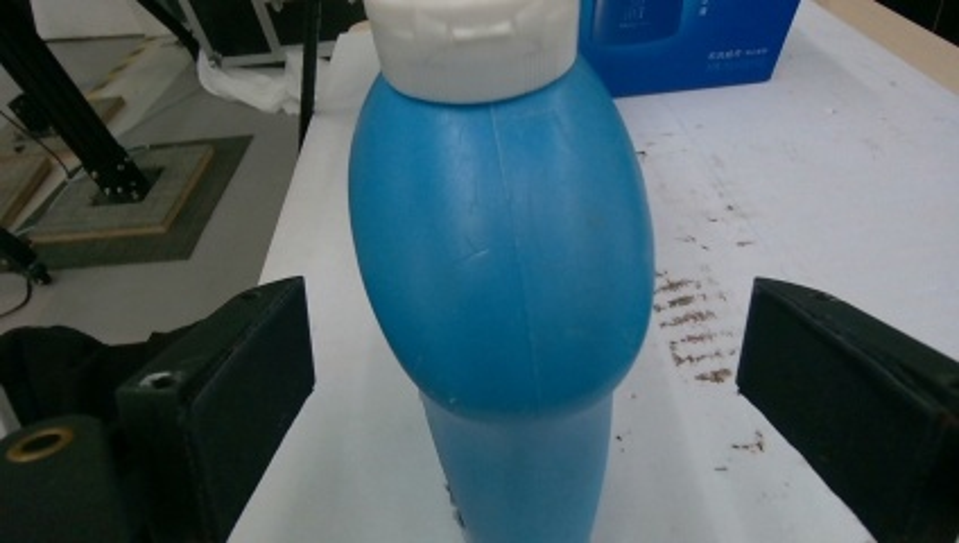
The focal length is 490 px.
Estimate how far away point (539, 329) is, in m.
0.074
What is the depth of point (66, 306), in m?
1.218
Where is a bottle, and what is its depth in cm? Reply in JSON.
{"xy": [500, 213], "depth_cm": 7.1}
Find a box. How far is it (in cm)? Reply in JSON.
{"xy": [661, 46], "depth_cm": 37.2}
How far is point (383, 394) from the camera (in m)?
0.237
